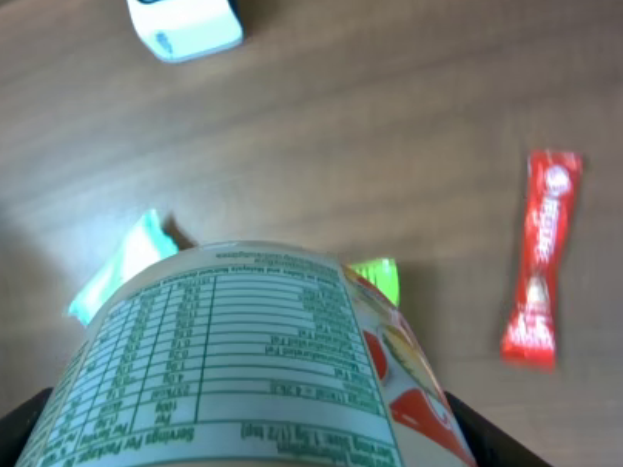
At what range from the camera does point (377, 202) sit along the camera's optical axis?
0.428 meters

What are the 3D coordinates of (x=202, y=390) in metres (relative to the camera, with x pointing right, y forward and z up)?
(-0.014, 0.064, -0.020)

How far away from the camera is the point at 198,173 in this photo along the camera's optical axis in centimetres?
46.9

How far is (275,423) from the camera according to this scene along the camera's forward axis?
0.198ft

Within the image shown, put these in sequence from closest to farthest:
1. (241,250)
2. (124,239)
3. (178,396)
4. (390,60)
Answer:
(178,396) → (241,250) → (390,60) → (124,239)

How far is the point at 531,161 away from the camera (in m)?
0.403

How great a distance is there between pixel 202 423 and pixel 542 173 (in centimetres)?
39.0

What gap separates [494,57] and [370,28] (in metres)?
0.104

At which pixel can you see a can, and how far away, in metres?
(238, 372), 0.067 metres

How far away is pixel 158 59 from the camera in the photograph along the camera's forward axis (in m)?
0.491

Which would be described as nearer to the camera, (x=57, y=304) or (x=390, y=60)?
(x=390, y=60)

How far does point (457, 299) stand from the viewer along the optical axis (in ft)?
1.338

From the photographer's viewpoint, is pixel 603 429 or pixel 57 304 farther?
pixel 57 304

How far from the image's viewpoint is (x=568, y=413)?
384mm

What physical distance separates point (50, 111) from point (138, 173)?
14.0 centimetres

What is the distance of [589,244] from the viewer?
1.281 feet

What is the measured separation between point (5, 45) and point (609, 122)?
24.01 inches

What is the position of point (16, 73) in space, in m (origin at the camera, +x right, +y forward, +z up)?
(-0.339, 0.535, 0.185)
